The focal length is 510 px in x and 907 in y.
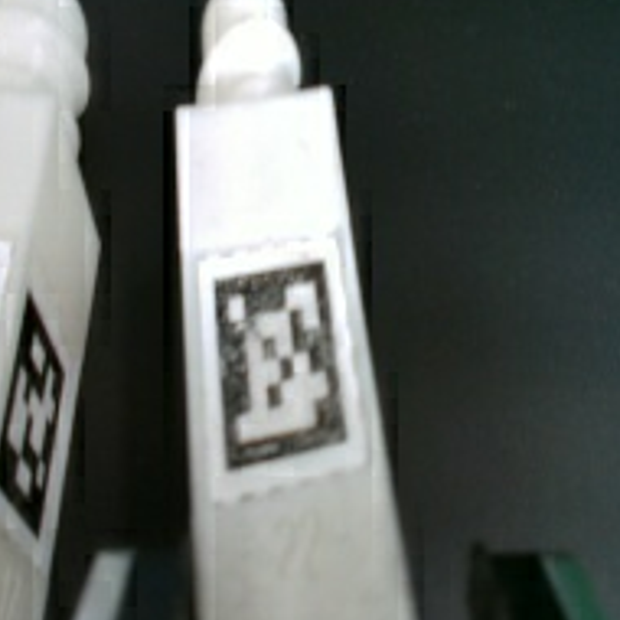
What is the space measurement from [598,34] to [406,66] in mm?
61

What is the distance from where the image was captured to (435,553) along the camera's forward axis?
0.359 ft

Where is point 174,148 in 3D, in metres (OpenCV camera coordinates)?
(-0.035, -0.024, 0.134)

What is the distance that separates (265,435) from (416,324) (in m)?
0.053

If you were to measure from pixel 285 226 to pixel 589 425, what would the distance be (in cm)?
7.7

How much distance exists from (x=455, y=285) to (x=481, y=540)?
3.6cm

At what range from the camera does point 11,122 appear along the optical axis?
3.70 inches

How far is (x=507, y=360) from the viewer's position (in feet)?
0.406

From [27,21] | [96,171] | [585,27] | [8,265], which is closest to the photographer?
[8,265]

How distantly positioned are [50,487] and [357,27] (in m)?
0.106

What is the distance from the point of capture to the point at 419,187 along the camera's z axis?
0.447ft

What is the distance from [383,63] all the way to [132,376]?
0.084 metres

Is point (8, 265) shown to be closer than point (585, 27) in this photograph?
Yes

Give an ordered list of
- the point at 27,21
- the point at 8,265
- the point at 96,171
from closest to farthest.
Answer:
the point at 8,265 → the point at 27,21 → the point at 96,171

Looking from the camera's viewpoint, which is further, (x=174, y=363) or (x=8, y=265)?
(x=174, y=363)

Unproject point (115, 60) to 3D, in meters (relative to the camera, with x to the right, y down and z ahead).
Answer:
(-0.053, -0.038, 0.141)

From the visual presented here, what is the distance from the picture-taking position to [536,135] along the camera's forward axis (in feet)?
0.474

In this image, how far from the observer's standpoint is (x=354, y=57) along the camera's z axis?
0.148m

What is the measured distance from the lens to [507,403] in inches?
4.75

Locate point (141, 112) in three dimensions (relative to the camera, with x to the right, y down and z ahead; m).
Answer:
(-0.045, -0.029, 0.136)

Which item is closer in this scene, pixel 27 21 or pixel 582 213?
pixel 27 21

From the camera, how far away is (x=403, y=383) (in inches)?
4.72

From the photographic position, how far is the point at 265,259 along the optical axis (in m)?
0.094
